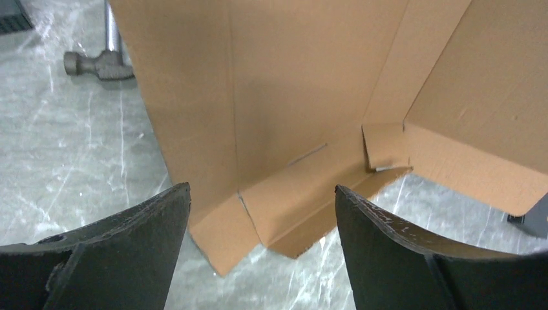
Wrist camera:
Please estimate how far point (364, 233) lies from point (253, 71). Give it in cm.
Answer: Just about 12.4 centimeters.
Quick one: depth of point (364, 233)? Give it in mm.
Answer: Close to 99 millimeters.
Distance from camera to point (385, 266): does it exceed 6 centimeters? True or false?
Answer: true
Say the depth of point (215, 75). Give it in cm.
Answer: Around 16.0 centimeters.
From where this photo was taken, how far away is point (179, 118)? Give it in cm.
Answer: About 16.1 centimeters.
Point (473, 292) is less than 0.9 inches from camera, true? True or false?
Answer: false
